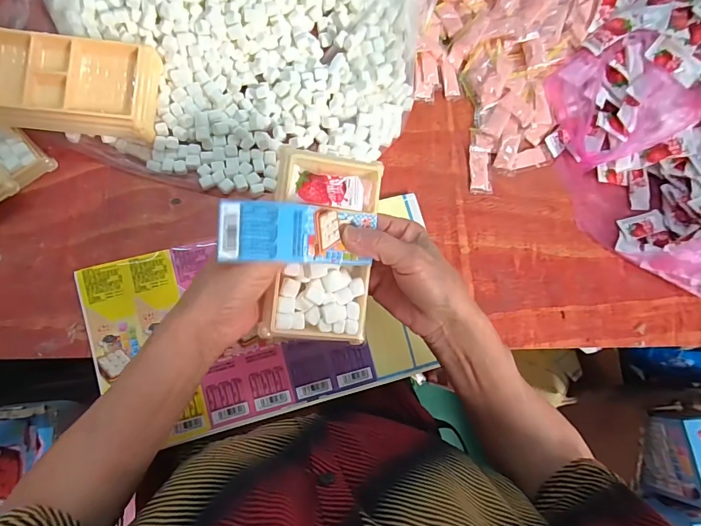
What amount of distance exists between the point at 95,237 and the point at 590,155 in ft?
1.694

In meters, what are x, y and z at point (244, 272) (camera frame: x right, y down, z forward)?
(-0.068, 0.006, 0.245)

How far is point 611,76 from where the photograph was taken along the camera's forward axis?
473mm

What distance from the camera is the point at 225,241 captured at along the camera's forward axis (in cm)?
23.8

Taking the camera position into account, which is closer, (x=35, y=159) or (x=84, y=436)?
(x=84, y=436)

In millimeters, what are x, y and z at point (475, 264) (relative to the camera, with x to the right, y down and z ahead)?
(128, 1, 437)

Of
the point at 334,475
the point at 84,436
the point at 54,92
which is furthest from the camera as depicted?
the point at 54,92

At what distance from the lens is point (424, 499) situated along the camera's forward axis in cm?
25.7

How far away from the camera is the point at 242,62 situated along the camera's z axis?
1.305ft

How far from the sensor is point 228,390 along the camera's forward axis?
0.360 metres

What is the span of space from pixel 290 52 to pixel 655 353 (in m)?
1.028

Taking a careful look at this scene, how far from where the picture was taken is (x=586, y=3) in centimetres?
46.6

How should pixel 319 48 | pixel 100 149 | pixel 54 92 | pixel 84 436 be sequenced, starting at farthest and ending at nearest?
pixel 319 48
pixel 100 149
pixel 54 92
pixel 84 436

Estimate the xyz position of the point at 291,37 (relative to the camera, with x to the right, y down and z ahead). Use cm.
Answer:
(-6.4, -23.7, 41.4)

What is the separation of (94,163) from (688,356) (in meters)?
1.172

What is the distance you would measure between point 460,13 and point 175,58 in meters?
0.323

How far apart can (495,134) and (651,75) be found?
17.7cm

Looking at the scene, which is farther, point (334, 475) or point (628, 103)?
point (628, 103)

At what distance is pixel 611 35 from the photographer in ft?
1.533

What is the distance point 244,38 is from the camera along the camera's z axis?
1.283ft

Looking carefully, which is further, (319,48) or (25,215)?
(319,48)

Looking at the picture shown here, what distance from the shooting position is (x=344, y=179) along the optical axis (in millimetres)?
287

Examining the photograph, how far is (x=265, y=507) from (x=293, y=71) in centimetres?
38.5
